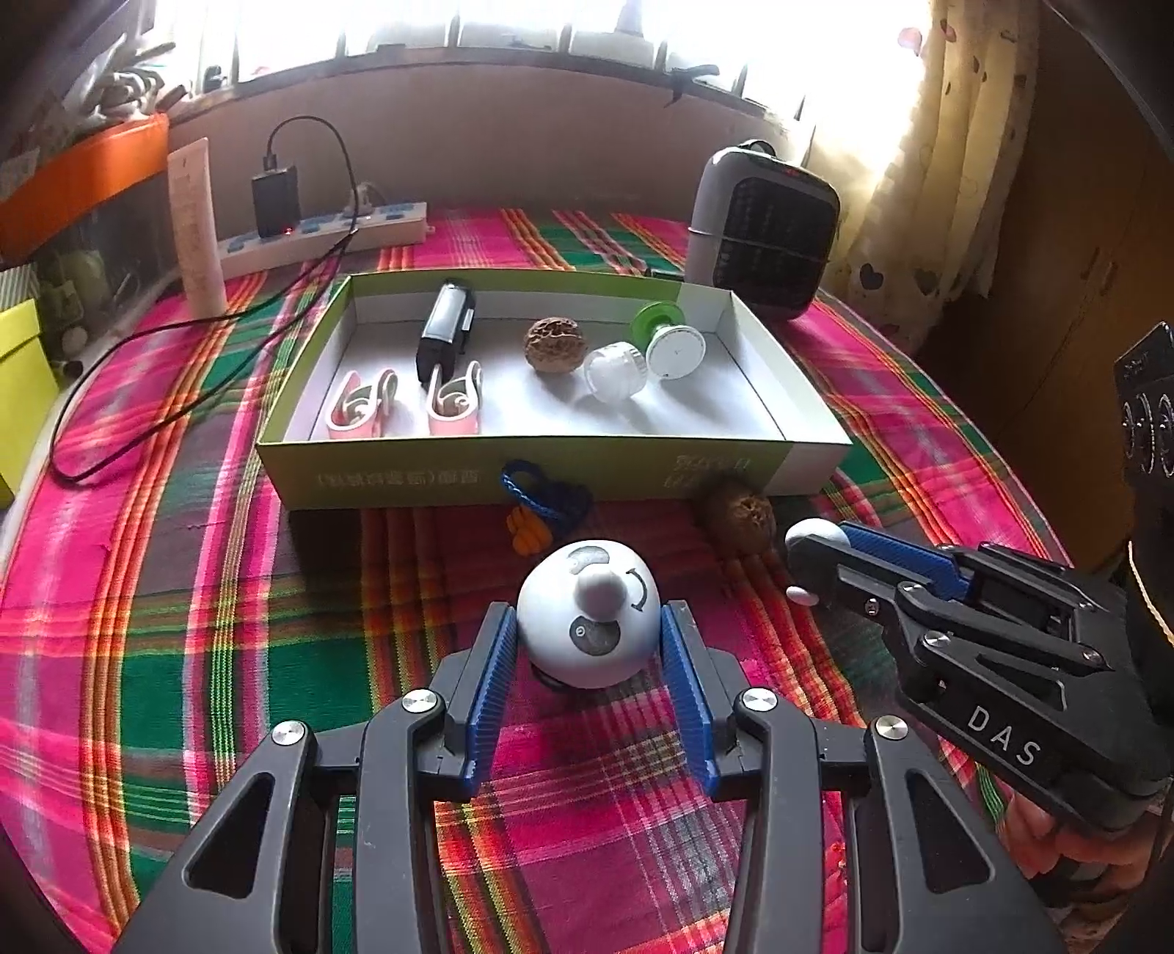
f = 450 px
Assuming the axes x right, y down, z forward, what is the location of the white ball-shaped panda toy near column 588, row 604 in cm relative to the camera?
(0.0, 2.7, 11.1)
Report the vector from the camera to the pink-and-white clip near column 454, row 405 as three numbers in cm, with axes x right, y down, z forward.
(-5.6, -3.9, 18.3)
